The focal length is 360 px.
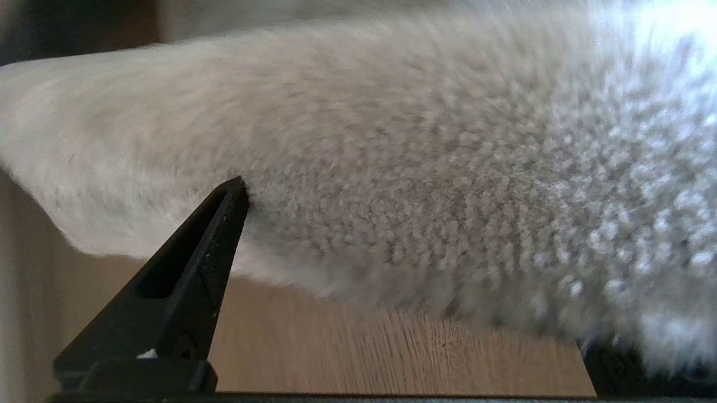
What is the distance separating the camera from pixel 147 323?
0.216 ft

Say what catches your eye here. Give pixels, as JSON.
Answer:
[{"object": "rug", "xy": [425, 168]}]
